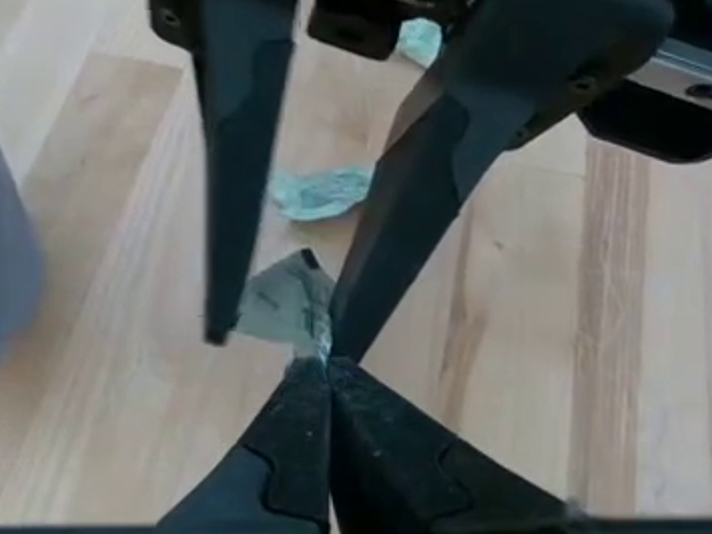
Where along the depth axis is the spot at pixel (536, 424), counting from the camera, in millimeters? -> 241 mm
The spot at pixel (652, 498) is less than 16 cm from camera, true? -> No
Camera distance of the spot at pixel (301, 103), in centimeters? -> 30.0 cm
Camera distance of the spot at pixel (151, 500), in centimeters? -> 21.3 cm
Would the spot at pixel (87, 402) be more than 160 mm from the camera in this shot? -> Yes
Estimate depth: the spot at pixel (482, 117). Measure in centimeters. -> 11.9 cm
